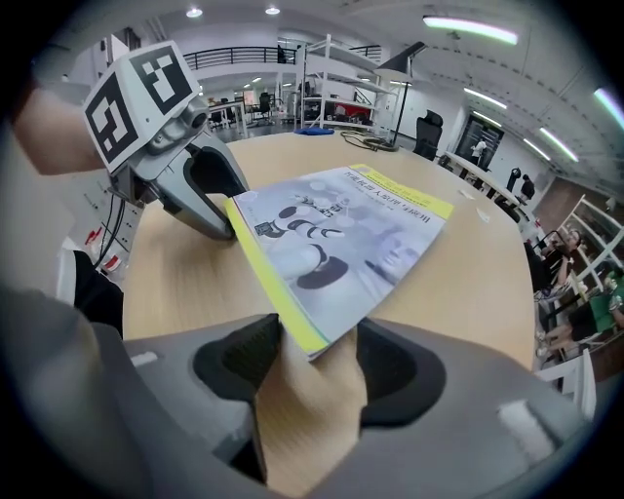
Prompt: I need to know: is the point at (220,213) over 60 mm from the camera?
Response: Yes

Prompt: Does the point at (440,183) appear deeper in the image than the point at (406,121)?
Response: No

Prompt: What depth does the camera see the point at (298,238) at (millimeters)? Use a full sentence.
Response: The distance from the camera to the point at (298,238) comes out to 132 mm.

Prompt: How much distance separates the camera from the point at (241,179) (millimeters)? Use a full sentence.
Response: The point at (241,179) appears at a camera distance of 172 mm.

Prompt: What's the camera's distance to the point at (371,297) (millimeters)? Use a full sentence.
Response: The range from the camera to the point at (371,297) is 101 mm.

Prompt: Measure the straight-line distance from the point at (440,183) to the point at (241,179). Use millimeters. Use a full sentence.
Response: The point at (440,183) and the point at (241,179) sit about 511 mm from each other.

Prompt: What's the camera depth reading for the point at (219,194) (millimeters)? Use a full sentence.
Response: The photo places the point at (219,194) at a depth of 214 mm.

